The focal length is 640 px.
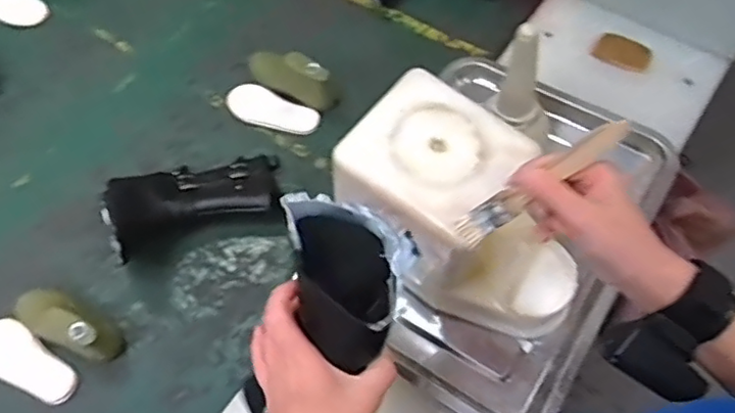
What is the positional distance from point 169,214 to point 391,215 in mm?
296

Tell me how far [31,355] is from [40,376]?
0.027m

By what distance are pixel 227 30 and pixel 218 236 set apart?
1.074 ft

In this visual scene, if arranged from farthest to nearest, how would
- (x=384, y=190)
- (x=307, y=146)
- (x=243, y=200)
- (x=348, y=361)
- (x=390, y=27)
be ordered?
(x=390, y=27) > (x=307, y=146) > (x=243, y=200) > (x=384, y=190) > (x=348, y=361)

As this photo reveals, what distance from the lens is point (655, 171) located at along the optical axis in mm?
725

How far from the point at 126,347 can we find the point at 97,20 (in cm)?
51.6

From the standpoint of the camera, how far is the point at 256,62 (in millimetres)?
864

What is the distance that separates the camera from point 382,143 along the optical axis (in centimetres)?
56.7

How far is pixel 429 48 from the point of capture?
89.8cm

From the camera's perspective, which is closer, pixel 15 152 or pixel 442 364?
pixel 442 364

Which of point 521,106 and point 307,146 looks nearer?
point 521,106

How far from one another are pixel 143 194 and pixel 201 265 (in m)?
0.108

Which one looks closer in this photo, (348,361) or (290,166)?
(348,361)

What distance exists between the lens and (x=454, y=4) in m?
0.967

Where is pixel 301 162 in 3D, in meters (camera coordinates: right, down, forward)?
(-0.085, -0.057, 0.825)

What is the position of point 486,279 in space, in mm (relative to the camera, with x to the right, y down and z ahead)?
(117, 72, 629)

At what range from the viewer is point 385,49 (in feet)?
2.921

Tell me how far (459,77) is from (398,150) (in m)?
0.281

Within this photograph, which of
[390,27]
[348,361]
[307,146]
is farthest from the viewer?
[390,27]

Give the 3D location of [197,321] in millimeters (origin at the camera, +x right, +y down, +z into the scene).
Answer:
(-191, 129, 718)

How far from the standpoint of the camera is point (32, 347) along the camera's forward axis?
0.718 metres

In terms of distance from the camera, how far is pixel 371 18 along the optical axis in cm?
93.9

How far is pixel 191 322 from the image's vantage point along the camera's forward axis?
0.717 metres
